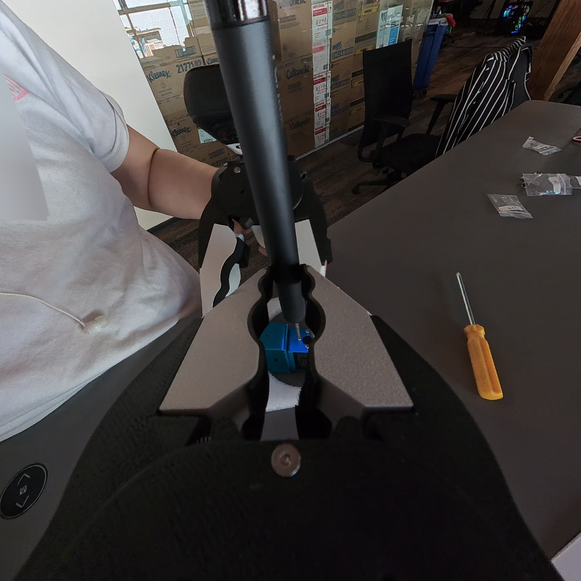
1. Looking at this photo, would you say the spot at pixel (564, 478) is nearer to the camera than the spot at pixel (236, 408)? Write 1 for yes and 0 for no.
0
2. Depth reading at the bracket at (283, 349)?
8.1 inches
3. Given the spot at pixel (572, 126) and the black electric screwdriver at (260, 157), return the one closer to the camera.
the black electric screwdriver at (260, 157)
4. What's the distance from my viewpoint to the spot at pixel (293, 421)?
8.5 inches
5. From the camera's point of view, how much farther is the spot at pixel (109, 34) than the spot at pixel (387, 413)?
53.1 inches
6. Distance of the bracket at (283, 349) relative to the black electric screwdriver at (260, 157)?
6.0 inches
